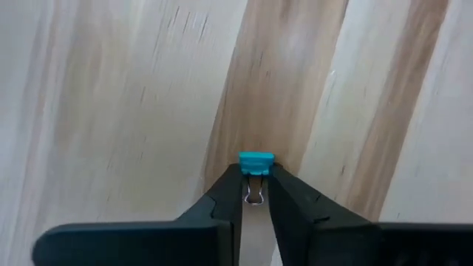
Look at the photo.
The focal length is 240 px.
**Question:** What translation, sideways and vertical only, points the jaws at the teal binder clip located at (256, 162)? Give it in metres. A rough figure will do. Number only. Count right and down as positive.
**Answer:** [0.00, -0.01]

**Question:** What depth would a depth sensor at the camera report for the teal binder clip located at (256, 162)? Give it in metres. A rough figure will do. Number only.
**Answer:** 0.10

